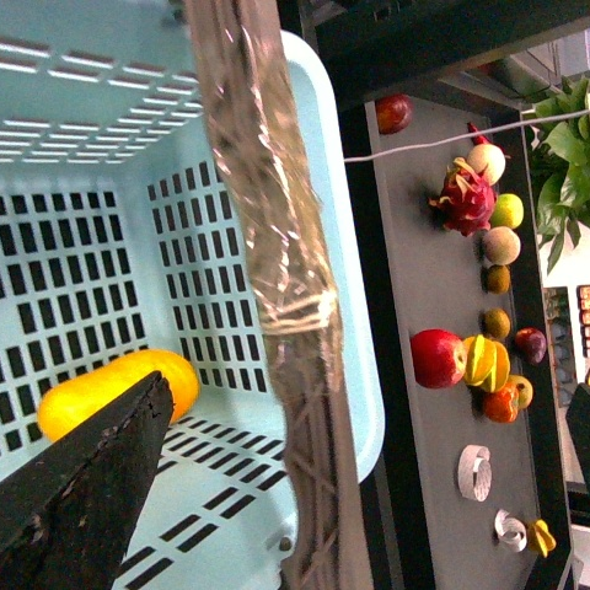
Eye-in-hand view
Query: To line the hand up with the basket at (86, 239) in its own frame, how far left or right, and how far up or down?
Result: 7.5 inches left, then 3.1 inches down.
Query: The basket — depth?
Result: 15.1 inches.
